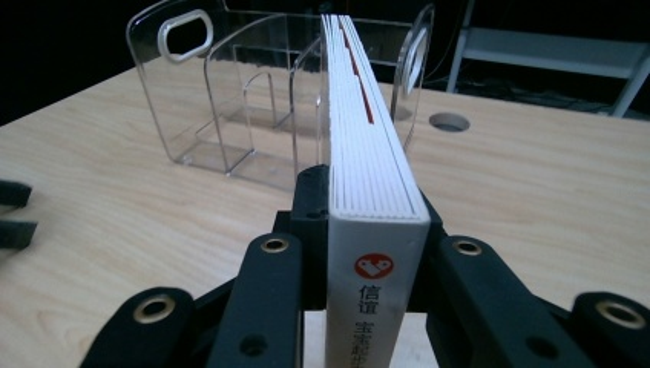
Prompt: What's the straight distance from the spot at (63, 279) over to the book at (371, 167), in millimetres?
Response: 286 millimetres.

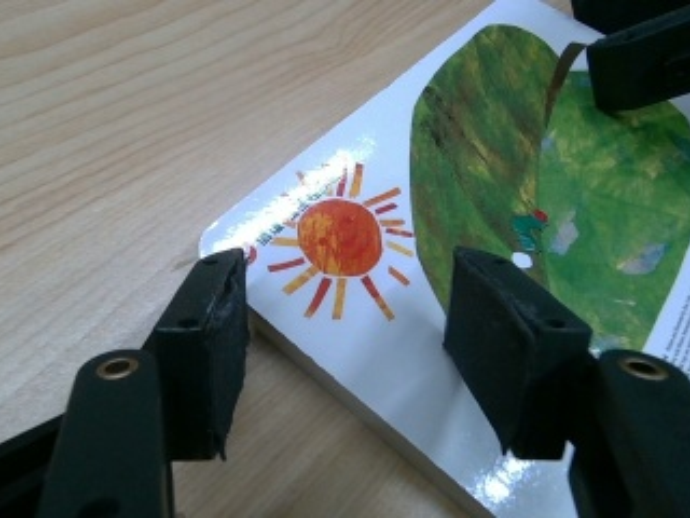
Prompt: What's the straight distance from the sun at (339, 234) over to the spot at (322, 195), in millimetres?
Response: 13 millimetres.

